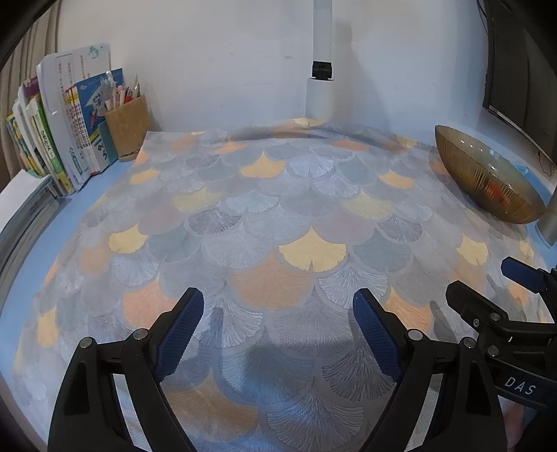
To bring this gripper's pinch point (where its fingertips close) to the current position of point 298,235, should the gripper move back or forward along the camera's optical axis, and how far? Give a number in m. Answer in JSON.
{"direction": "forward", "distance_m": 0.057}

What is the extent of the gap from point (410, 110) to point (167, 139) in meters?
0.49

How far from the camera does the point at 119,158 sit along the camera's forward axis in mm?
343

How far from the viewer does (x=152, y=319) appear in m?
0.13

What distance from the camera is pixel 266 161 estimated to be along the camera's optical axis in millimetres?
272

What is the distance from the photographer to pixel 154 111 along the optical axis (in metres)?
0.37

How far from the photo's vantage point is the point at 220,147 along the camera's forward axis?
0.31m

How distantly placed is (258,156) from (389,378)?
285 mm

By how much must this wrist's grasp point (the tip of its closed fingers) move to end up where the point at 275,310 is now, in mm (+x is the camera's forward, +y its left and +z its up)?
(8, 0, -18)

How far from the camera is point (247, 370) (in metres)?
0.11

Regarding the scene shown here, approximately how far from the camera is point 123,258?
0.17 meters

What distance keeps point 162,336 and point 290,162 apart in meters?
0.24

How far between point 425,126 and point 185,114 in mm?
527

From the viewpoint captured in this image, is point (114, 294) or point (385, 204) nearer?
point (114, 294)

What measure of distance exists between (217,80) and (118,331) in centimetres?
42.9

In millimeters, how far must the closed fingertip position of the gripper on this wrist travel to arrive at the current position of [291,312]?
23

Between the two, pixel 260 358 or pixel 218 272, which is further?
pixel 218 272

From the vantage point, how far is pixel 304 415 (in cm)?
8.7

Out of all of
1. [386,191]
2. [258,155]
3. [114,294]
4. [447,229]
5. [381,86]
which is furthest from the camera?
[381,86]

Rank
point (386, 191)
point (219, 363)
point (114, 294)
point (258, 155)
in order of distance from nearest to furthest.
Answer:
point (219, 363) < point (114, 294) < point (386, 191) < point (258, 155)

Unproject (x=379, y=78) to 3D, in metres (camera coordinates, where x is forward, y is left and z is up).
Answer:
(0.297, -0.201, 0.300)

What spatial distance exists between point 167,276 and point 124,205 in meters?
0.15

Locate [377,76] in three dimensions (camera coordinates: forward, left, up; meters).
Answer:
(0.296, -0.196, 0.303)

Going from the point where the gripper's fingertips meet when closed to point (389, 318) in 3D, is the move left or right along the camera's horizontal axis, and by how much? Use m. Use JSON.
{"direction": "right", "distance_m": 0.050}

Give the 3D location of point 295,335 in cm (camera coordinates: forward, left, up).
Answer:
(12.5, -1.2, -6.5)

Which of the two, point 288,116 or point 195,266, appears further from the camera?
point 288,116

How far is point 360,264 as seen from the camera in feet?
0.54
